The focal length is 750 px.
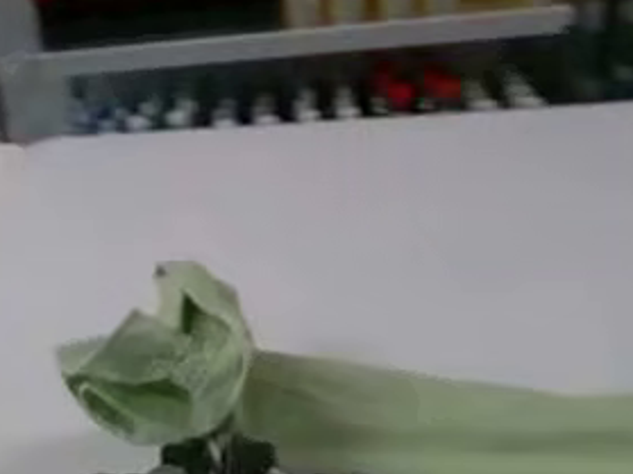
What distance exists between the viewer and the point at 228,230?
438 mm

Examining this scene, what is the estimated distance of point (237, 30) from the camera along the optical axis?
1.211m

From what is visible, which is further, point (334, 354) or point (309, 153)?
point (309, 153)

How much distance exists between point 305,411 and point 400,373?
0.043m

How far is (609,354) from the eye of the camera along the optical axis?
0.329 meters

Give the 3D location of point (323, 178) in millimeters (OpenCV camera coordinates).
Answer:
(2, -38, 495)

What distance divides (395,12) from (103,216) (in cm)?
87.2

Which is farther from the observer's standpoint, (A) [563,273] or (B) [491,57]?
(B) [491,57]

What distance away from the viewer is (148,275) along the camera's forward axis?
39.6 centimetres

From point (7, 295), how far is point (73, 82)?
1.156 m

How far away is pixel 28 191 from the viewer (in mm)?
498

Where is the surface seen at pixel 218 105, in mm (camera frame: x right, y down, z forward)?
(-182, -240, 1364)

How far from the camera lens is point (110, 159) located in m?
0.539

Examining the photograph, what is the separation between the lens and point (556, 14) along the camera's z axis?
1212 millimetres

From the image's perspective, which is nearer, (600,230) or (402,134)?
(600,230)

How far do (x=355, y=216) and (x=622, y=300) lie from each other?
0.487 ft

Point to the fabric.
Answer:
[175,364]

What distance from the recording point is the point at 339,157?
1.706 ft
